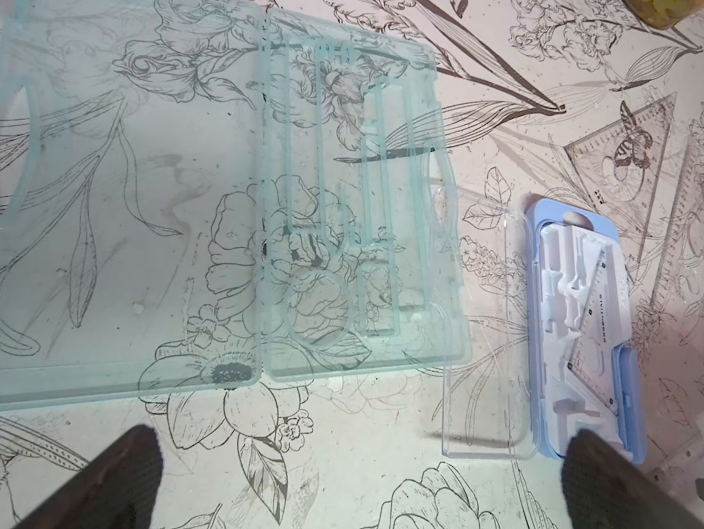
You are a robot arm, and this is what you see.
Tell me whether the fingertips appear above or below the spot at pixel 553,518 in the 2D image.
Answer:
Above
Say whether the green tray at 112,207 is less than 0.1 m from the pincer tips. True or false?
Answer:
False
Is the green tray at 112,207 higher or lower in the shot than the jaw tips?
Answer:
Higher
